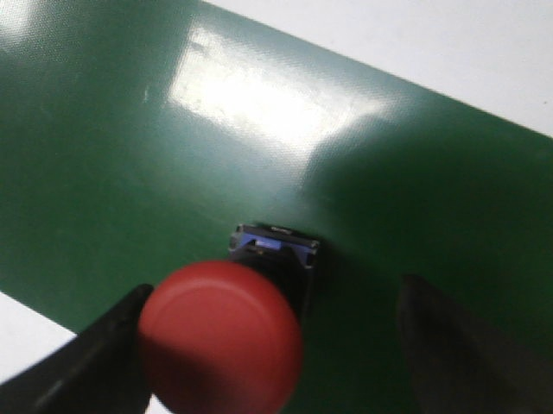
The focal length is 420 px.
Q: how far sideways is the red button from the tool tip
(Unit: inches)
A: Looks like 0.5 in to the left.
